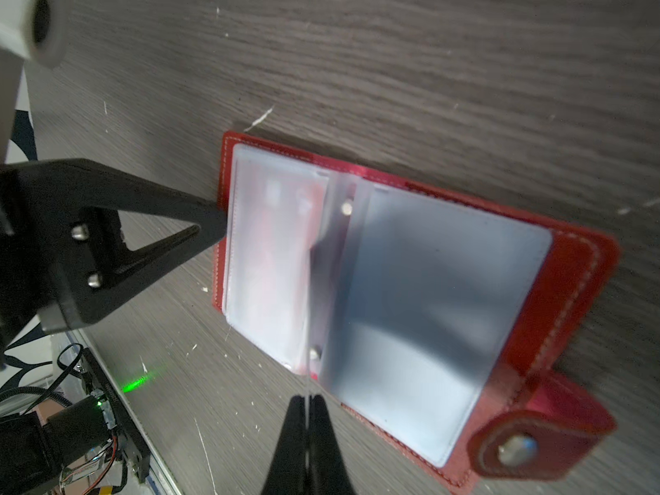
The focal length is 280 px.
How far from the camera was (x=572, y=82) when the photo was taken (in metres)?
0.08

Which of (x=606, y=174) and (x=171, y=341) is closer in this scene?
(x=606, y=174)

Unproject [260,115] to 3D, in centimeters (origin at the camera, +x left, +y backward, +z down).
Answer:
(3.5, -13.6, -6.1)

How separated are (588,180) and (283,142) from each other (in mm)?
110

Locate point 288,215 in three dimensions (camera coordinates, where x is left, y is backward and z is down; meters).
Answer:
(0.020, -0.128, -0.014)

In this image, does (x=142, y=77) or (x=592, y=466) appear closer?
(x=592, y=466)

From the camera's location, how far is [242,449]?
21.0 centimetres

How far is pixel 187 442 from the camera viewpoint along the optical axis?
271 mm

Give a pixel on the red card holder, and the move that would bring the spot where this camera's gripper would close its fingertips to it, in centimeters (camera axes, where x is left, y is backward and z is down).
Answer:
(567, 274), offset (-7.5, 0.9, -4.3)

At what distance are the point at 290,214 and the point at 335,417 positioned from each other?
0.10 meters

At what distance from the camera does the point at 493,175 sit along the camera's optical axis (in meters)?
0.09

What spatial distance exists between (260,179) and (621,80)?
12.3 centimetres

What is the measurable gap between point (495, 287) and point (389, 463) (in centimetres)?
9.9

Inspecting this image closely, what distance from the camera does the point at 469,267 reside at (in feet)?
0.31

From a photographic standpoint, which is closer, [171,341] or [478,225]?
[478,225]

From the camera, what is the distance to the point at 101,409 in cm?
36.0

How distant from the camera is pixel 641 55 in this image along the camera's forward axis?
70 mm

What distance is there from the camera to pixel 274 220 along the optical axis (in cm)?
13.3
